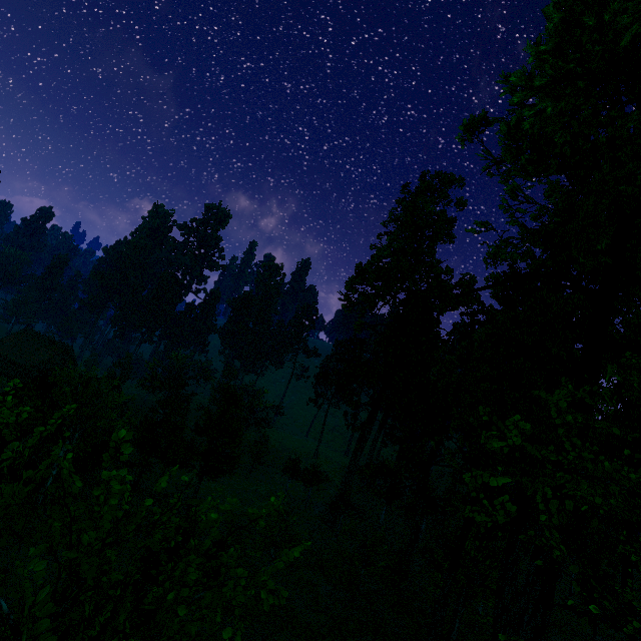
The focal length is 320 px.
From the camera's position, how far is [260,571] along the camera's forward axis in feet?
15.9

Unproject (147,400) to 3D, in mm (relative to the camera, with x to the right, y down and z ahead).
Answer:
(-37566, 17313, 69688)

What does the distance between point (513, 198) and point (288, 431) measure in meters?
69.7

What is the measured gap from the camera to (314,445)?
69438mm

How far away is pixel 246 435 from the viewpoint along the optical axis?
205ft

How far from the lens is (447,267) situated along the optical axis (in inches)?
1693

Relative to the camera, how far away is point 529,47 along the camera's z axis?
26.1 feet

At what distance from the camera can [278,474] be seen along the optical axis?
52312mm

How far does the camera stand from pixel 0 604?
2.44 metres

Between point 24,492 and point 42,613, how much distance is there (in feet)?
5.08

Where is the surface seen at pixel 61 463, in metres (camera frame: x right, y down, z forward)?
(-3.01, 1.66, 3.73)

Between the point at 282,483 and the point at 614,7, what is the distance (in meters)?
52.8

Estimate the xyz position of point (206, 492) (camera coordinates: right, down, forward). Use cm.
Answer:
(-1269, 1918, 3578)

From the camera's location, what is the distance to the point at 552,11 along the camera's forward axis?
700cm

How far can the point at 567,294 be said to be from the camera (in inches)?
749

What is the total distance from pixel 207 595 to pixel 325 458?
60725mm

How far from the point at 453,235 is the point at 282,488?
4764 centimetres
